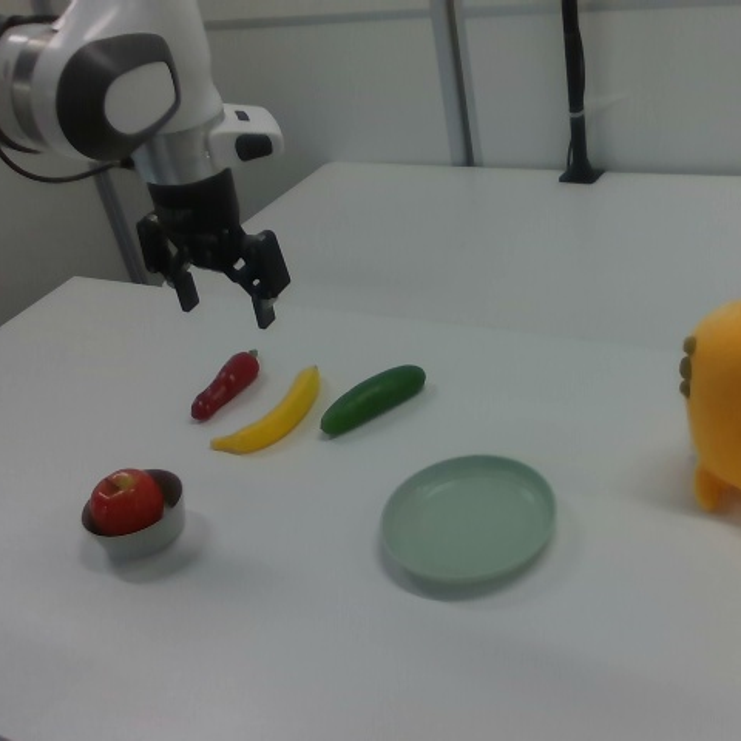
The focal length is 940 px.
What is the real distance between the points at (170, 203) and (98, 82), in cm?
16.6
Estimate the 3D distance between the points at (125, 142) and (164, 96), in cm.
4.9
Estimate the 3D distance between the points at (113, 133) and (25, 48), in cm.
8.6
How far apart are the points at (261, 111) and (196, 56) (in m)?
0.097
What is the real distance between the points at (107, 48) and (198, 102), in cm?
10.6
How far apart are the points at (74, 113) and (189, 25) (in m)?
0.133
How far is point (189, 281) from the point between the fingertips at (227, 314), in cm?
5.1
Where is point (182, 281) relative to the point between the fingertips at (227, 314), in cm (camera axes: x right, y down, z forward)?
-4.3, -3.2, -0.8
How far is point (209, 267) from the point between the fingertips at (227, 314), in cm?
6.4
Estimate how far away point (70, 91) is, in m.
0.673
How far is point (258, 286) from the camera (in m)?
0.897
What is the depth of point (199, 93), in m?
0.785
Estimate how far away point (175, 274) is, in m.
0.928
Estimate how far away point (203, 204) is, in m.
0.836
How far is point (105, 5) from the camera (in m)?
0.700
